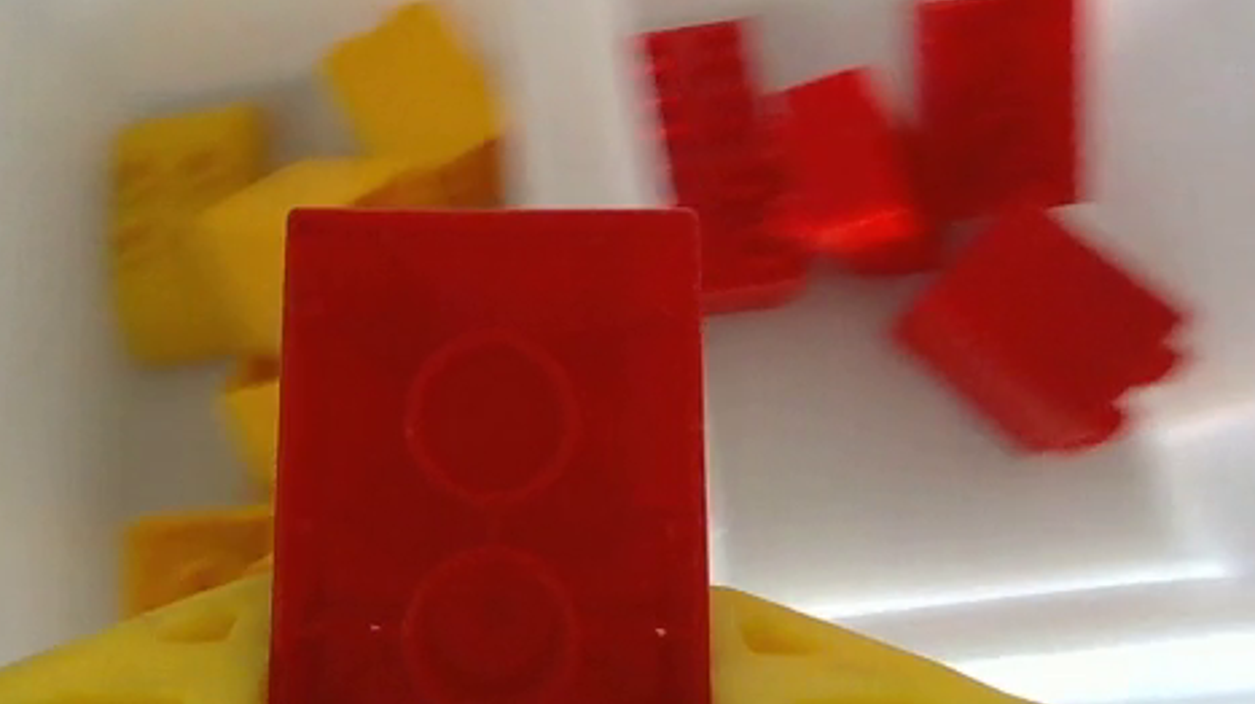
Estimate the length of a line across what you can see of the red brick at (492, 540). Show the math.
True size ≈ 2.9 cm
Edge pixels: (275, 540), (705, 540)
Apparent size = 705 − 275 = 430 px
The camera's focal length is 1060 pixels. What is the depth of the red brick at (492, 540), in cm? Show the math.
Distance from the camera = focal length × true size ÷ apparent size = 1060 × 2.9 ÷ 430 = 7.1 cm
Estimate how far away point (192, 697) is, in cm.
6.9
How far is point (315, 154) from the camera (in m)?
0.265
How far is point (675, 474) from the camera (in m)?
0.072
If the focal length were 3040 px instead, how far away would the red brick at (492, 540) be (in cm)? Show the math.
Distance from the camera = focal length × true size ÷ apparent size = 3040 × 2.9 ÷ 430 = 20.5 cm
